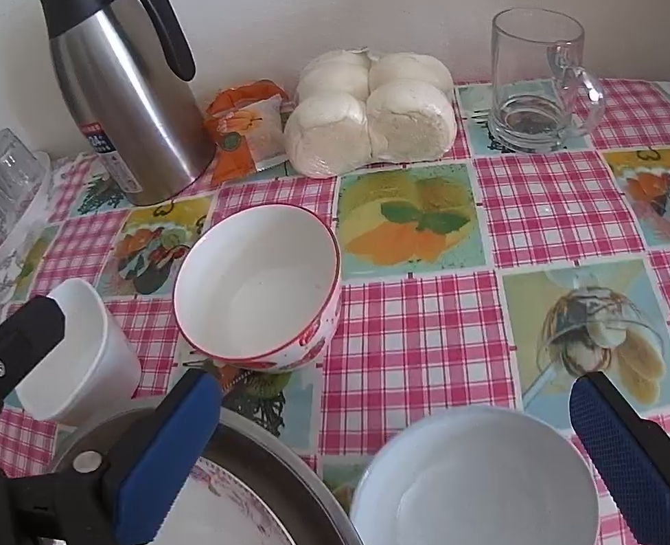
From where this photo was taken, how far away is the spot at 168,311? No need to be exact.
14in
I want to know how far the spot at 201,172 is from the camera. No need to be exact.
17in
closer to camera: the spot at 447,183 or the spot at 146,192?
the spot at 447,183
